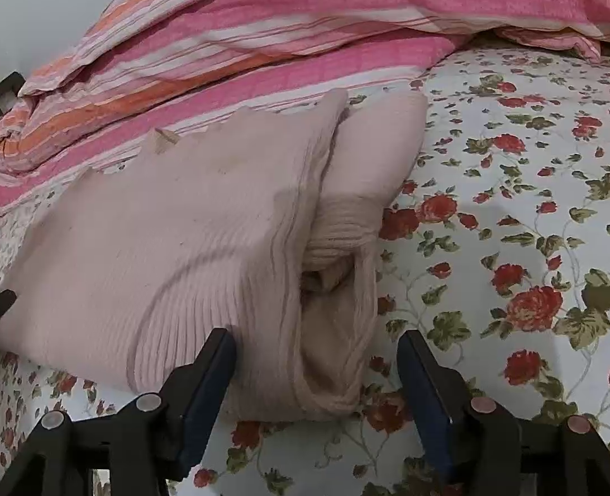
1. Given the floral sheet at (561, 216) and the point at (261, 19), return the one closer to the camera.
The floral sheet at (561, 216).
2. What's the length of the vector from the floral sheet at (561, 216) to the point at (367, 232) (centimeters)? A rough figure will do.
9 cm.
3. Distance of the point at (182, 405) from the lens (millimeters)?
75 mm.
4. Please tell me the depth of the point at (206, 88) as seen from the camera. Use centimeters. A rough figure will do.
41 cm.
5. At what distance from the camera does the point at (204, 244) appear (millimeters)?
150 mm.
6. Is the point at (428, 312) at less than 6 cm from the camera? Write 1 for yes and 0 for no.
0
